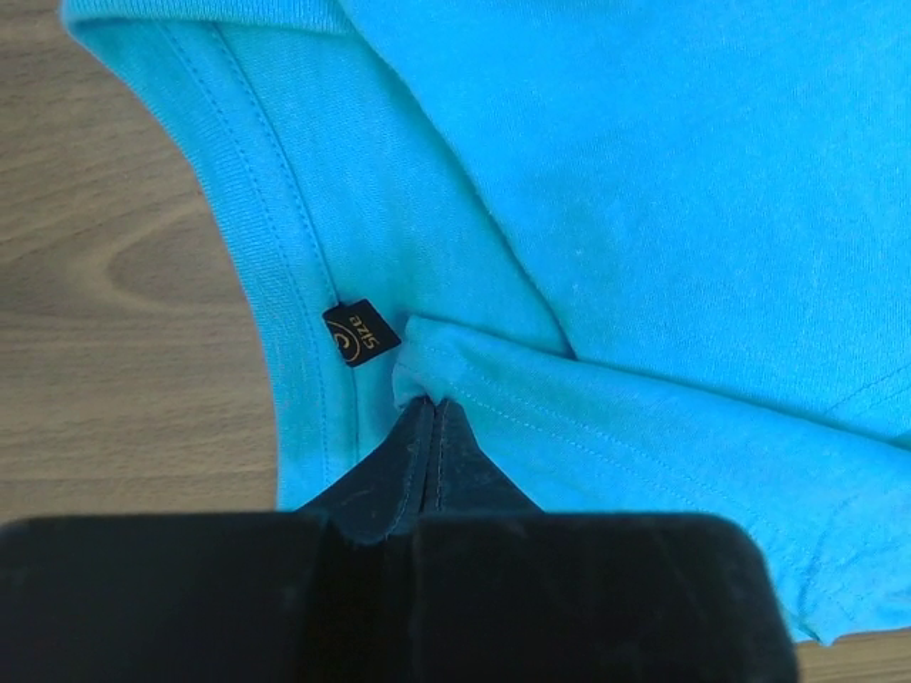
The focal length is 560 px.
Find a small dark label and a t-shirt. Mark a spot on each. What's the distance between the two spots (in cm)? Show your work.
Small dark label: pixel (362, 335), depth ≈ 13.7 cm
T-shirt: pixel (621, 216), depth ≈ 13.0 cm
Offset in the image plane ≈ 6.8 cm
Depth offset = 13.7 - 13.0 = 0.7 cm
Straight-line distance = √(offset in the image plane² + depth offset²) = √(6.8² + 0.7²) = 6.8 cm
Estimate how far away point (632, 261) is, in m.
0.135
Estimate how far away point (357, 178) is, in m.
0.128
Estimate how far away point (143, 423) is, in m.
0.159
